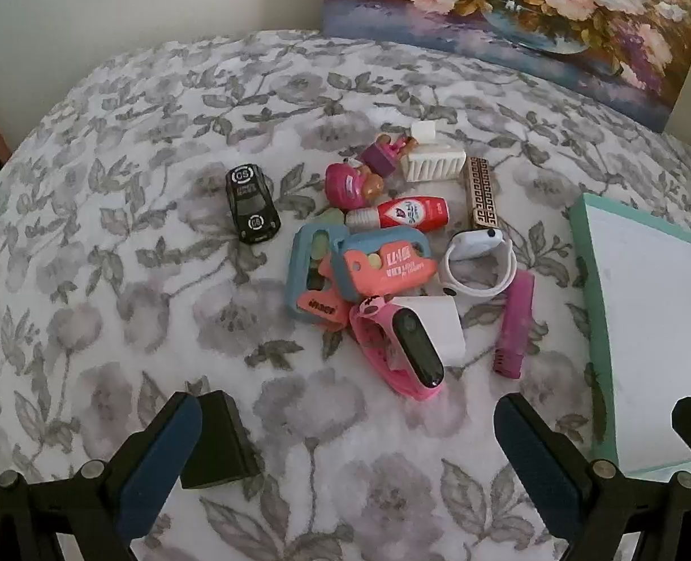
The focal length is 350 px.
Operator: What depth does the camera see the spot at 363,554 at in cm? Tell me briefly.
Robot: I'd say 15.5cm.
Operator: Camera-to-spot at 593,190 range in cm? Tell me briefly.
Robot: Looks like 29.1cm.
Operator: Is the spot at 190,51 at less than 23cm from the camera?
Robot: nope
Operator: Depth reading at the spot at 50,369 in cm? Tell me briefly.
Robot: 20.3cm, roughly.
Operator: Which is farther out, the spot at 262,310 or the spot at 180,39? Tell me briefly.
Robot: the spot at 180,39
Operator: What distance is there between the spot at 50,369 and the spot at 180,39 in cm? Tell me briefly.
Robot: I get 60.5cm.
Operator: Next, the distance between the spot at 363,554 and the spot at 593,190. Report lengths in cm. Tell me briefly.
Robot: I'd say 38.4cm.
